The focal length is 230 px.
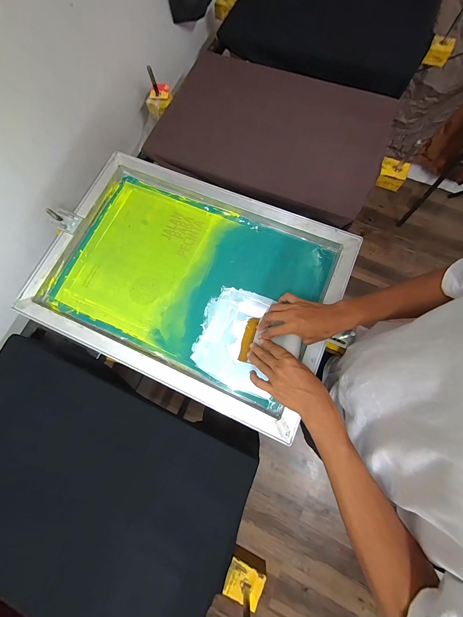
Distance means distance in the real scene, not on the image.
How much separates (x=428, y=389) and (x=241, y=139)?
2.597ft

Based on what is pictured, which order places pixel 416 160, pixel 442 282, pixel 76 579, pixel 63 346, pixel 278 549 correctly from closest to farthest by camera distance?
1. pixel 442 282
2. pixel 76 579
3. pixel 63 346
4. pixel 278 549
5. pixel 416 160

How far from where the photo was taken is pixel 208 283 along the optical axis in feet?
1.771

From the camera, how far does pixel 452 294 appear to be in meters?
0.338

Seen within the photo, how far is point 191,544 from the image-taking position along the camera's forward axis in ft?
1.435

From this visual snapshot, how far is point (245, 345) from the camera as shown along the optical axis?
0.478 m

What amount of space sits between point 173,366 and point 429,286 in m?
0.484

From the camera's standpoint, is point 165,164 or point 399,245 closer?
point 165,164

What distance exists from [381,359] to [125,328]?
494mm

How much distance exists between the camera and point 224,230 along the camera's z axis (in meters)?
0.567

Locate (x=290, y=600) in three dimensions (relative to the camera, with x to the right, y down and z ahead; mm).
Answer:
(267, 1333, 1082)

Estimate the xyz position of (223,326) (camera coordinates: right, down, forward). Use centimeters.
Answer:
(-1.8, 3.9, 51.7)

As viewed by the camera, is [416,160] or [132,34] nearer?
[132,34]

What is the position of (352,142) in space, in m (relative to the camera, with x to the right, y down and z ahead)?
(0.341, -0.469, 0.644)

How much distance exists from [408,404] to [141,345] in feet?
1.559

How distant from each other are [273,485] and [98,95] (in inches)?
69.34

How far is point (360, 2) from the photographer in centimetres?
71.2

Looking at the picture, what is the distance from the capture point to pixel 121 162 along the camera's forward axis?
0.597 meters

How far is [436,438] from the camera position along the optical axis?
21.6 centimetres

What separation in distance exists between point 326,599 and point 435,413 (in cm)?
153.0

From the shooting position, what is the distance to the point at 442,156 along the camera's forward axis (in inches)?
52.95

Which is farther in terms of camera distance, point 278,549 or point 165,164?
point 278,549

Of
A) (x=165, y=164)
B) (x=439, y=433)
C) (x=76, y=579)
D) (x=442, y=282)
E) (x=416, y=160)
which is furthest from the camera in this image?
(x=416, y=160)
